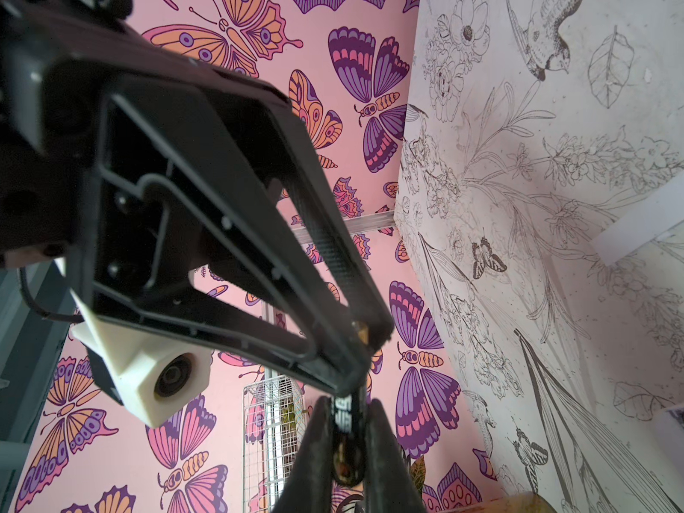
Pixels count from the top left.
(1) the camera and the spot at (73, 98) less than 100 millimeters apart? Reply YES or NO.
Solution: YES
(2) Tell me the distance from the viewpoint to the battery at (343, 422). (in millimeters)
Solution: About 79 millimeters
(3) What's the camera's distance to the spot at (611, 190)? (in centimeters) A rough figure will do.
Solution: About 22 centimeters
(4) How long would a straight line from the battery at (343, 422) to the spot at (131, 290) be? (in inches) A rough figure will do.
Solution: About 3 inches
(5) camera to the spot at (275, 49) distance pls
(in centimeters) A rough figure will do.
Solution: About 51 centimeters
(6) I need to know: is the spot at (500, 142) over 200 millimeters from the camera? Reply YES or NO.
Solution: YES
